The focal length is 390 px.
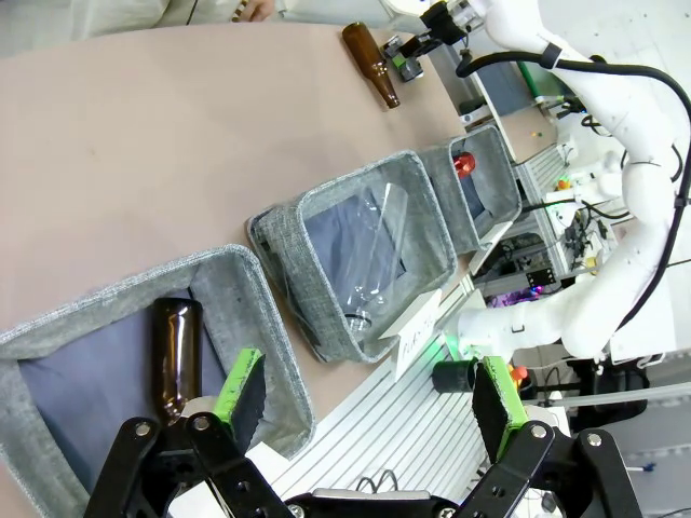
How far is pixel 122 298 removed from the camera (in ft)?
0.979

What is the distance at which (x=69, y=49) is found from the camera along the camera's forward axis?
1.167ft

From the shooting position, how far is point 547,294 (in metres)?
1.973

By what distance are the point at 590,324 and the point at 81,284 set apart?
2.906 ft

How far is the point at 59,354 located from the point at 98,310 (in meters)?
0.098

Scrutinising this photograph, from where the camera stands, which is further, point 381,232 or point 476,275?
point 476,275

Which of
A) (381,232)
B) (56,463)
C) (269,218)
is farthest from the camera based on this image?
(381,232)

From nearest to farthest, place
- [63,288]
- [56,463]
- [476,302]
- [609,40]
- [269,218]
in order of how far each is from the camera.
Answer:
[56,463], [63,288], [269,218], [476,302], [609,40]

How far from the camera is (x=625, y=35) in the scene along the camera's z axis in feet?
6.716

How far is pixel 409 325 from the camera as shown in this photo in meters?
0.533

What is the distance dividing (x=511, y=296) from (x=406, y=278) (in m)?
1.660

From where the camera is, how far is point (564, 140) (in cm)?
259.2

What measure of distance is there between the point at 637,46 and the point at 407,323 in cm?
313.9

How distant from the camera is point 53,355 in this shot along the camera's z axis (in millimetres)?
307

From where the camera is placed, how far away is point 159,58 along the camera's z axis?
44.4 cm

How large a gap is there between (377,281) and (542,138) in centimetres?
221.1

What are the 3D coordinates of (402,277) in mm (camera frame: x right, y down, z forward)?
(96, 22, 656)

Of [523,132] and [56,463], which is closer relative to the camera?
[56,463]

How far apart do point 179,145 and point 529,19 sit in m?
0.584

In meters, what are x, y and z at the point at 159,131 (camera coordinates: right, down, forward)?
(-0.233, -0.167, 0.432)

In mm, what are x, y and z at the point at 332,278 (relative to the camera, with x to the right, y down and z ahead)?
(-19, 20, 555)

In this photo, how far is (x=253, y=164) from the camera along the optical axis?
518mm

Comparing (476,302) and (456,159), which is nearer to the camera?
(456,159)
